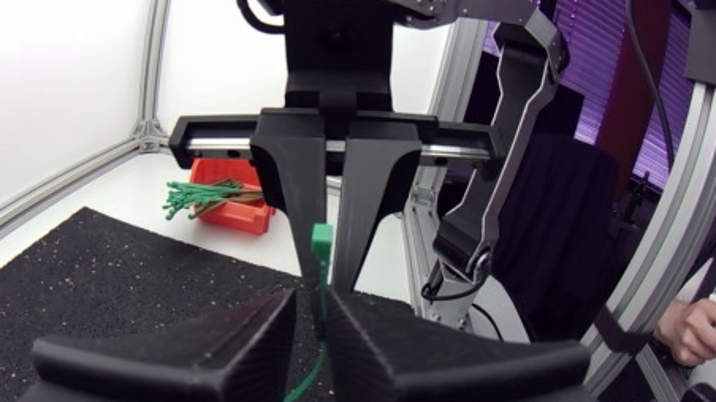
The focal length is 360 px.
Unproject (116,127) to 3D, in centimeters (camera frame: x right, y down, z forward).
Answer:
(-57.4, -18.1, 70.9)

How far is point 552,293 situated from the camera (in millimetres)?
1191

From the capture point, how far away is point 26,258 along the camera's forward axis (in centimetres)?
34.5

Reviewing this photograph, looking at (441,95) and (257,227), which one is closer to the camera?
(257,227)

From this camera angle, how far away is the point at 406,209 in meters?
0.804

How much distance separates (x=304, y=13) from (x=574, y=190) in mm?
1130

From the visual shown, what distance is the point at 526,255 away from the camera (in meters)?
1.107

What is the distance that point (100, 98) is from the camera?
62.1 centimetres

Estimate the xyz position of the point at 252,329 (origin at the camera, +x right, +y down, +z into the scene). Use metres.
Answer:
(-0.019, 0.024, 0.060)

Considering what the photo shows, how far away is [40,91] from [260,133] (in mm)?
614

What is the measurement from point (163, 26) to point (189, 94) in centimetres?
19.3

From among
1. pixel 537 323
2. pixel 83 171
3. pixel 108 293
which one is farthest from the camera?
pixel 537 323

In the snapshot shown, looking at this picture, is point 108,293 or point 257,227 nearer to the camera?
point 108,293

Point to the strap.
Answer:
[319, 246]

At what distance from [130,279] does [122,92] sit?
1.747 ft

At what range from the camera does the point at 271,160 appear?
0.473ft

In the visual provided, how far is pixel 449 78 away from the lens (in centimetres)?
74.1

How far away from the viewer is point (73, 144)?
570 millimetres
